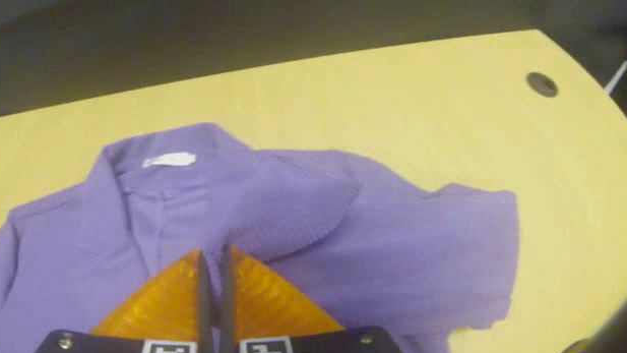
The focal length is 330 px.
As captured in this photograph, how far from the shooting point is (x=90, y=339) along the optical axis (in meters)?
0.069

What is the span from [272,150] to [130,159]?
0.150 m

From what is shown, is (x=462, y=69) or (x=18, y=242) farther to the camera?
(x=462, y=69)

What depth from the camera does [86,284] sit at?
21.8cm

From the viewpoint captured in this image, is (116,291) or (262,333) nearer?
(262,333)

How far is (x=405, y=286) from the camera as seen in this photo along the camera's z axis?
0.672 feet

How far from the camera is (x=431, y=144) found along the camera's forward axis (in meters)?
0.334

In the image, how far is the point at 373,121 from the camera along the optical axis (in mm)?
361

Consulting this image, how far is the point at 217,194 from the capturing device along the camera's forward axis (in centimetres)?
27.8

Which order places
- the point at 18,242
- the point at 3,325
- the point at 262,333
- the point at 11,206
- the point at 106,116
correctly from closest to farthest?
1. the point at 262,333
2. the point at 3,325
3. the point at 18,242
4. the point at 11,206
5. the point at 106,116

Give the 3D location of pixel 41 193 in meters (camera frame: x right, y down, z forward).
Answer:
(-0.310, 0.041, 0.289)

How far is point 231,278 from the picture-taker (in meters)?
0.128

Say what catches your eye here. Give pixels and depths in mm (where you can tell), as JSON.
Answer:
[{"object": "pale wooden bench", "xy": [426, 96], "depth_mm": 386}, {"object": "purple short-sleeved collared knit shirt", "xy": [212, 228]}]

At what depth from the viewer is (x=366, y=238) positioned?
8.93 inches

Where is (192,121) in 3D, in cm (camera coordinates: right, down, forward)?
(-14.5, -7.4, 37.1)

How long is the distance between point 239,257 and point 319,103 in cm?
27.8

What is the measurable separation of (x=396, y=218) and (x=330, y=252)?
0.188 ft

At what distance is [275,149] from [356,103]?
0.129 meters
